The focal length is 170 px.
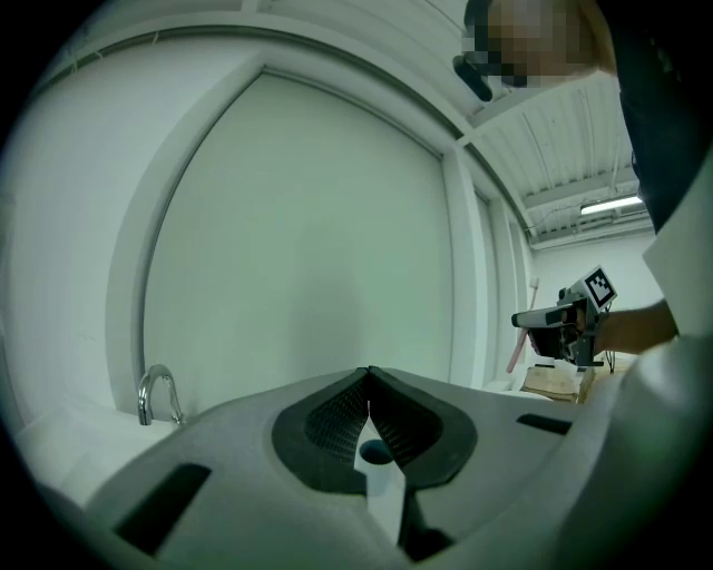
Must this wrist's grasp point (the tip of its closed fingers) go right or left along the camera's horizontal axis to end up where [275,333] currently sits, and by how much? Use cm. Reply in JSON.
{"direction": "left", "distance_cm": 29.5}

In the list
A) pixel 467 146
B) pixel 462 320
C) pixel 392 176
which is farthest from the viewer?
pixel 467 146

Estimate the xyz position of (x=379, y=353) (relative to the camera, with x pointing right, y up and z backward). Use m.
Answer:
(0.093, -0.316, -0.731)

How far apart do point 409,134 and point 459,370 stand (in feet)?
5.910

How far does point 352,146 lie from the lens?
780 mm

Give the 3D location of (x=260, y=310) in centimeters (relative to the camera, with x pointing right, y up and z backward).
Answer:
(-33.4, -8.7, -51.8)

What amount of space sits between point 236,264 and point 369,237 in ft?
1.824

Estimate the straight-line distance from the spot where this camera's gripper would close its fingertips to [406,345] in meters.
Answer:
0.789

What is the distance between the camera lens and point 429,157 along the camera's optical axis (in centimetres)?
117.4

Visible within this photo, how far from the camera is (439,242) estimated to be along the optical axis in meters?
1.058

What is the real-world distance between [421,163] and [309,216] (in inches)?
41.87

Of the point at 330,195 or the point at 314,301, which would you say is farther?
the point at 330,195

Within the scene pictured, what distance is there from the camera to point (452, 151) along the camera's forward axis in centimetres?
115.1

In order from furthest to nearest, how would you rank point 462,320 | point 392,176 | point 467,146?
point 467,146 > point 462,320 > point 392,176

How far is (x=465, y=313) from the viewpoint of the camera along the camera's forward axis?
3.287 feet

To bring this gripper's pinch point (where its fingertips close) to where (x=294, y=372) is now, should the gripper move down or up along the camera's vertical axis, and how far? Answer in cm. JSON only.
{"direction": "down", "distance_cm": 26.7}

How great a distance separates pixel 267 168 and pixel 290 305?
1.854 ft

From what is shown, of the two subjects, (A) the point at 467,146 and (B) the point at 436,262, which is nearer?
(B) the point at 436,262

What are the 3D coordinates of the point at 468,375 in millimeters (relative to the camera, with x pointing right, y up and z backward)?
(714, -598, -904)

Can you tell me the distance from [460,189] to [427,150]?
1.547 feet

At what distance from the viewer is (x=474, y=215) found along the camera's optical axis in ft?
3.563

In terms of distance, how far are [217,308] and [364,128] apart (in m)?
1.251

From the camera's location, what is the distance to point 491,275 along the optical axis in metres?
1.514

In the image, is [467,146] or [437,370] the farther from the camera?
[467,146]

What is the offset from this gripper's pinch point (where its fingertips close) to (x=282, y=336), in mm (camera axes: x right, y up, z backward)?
(-275, -130, -434)

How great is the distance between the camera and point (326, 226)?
668mm

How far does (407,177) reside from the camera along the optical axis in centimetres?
97.1
